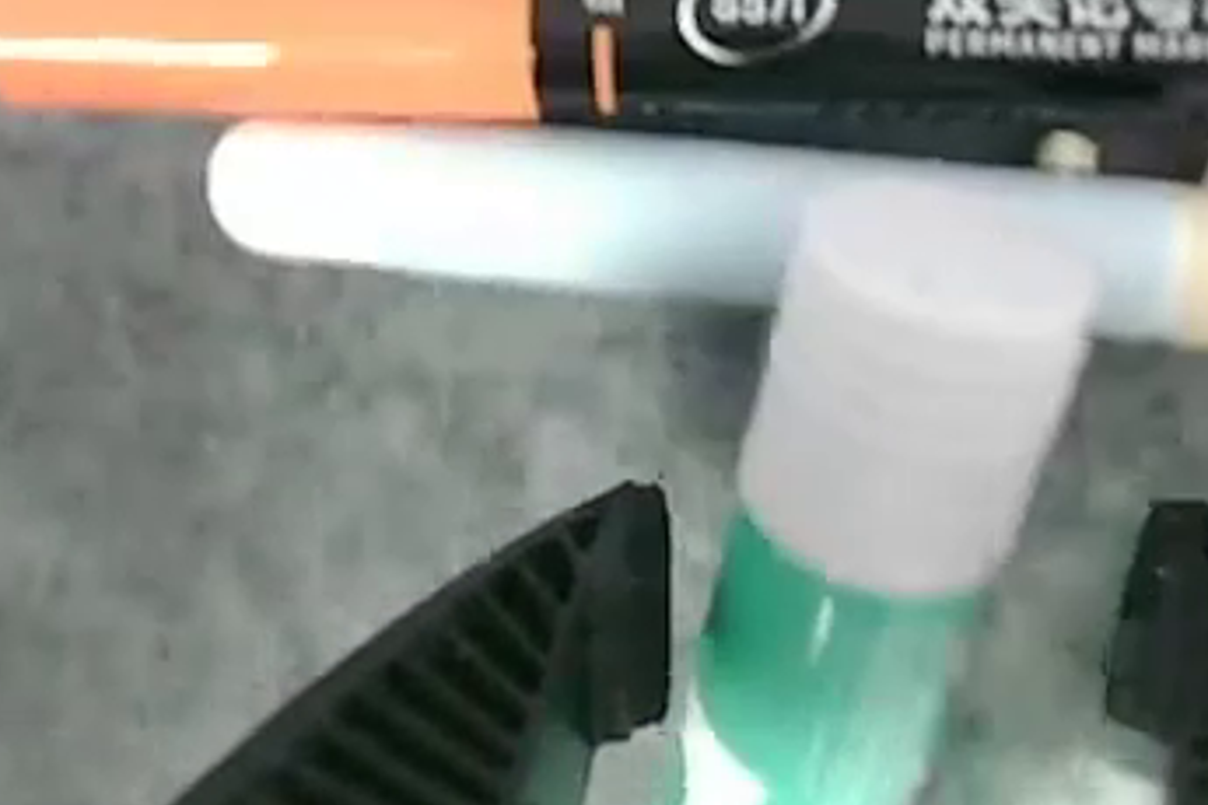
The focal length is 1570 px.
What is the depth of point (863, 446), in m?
0.100
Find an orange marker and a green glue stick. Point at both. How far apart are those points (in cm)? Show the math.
Orange marker: pixel (190, 1), depth ~ 10.9 cm
Green glue stick: pixel (929, 337), depth ~ 9.6 cm
Gap across the image ~ 5.5 cm
Depth gap = 10.9 - 9.6 = 1.3 cm
Total distance = sqrt(gap across the image**2 + depth gap**2) = sqrt(5.5**2 + 1.3**2) = 5.7 cm
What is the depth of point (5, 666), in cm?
13.5
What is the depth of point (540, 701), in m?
0.103
